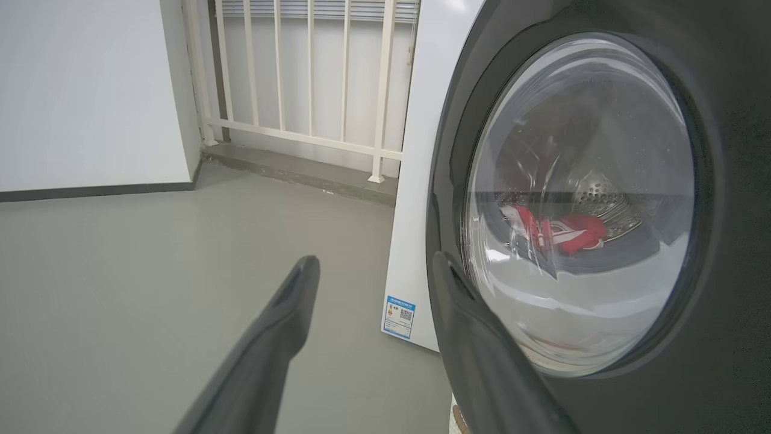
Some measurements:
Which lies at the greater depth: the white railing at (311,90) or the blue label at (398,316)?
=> white railing
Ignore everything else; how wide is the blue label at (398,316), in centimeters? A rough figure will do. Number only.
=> 6
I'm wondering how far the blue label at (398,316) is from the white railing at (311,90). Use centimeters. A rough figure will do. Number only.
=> 91
